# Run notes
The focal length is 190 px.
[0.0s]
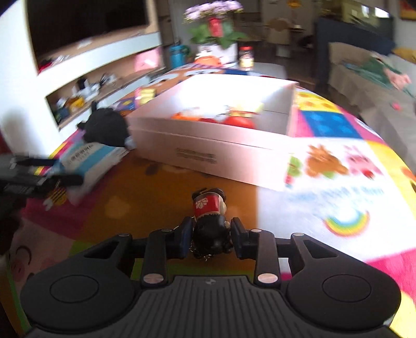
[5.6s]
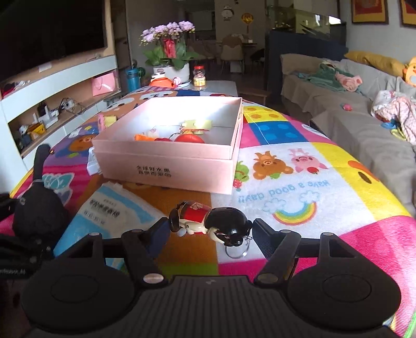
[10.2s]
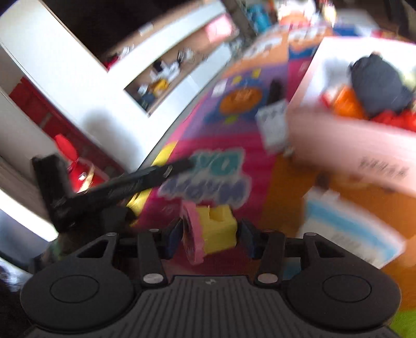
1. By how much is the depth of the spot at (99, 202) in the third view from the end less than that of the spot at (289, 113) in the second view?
1.285 metres
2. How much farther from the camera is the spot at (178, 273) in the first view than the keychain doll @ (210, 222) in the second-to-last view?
0.020 metres
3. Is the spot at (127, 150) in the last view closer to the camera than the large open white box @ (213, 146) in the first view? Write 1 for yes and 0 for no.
0
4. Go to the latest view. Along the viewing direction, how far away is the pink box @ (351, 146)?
about 0.129 metres
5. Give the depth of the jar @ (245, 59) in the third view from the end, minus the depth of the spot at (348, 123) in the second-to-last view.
0.425 metres
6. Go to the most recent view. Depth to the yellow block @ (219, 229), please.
about 0.119 metres
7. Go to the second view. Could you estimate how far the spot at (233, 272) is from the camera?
about 0.159 metres
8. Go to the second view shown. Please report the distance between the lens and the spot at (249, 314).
about 0.040 metres
